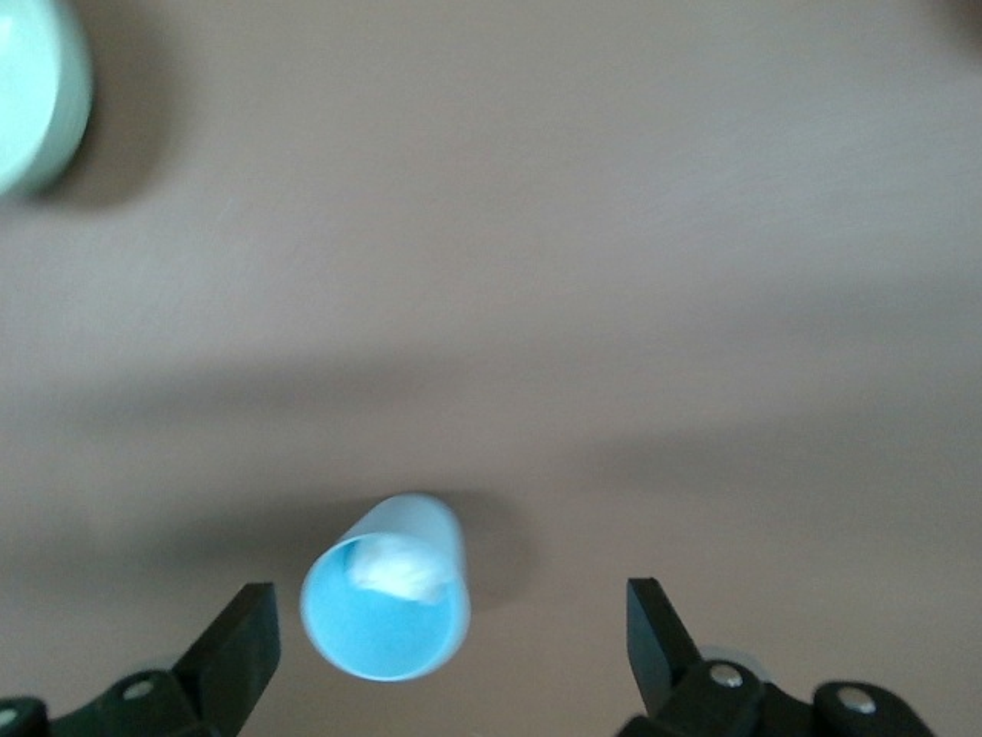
Operator: fingertips to the pale green bowl @ x=46, y=68 under 25 cm?
Robot: No
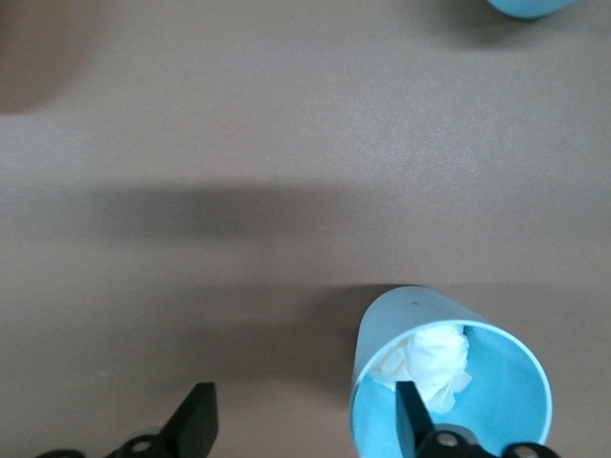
Operator: fingertips to the blue cup @ x=506, y=404 under 10 cm?
Robot: Yes
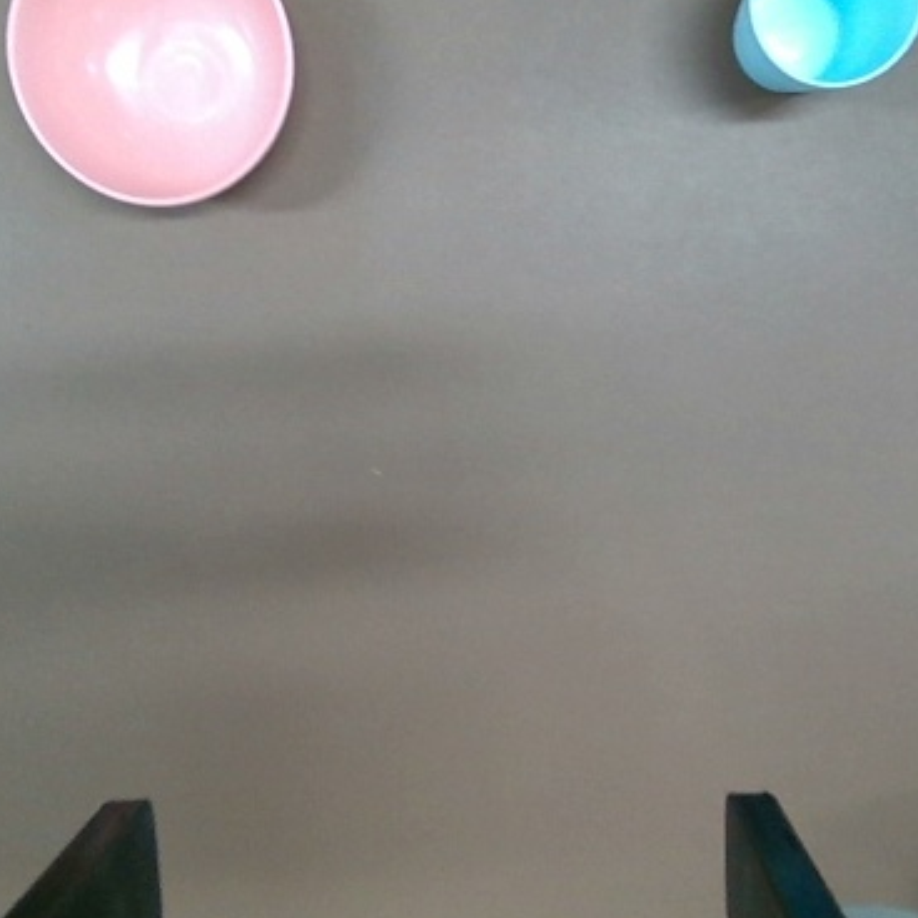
Operator: fingertips to the pink bowl @ x=145, y=33 under 20 cm?
Robot: No
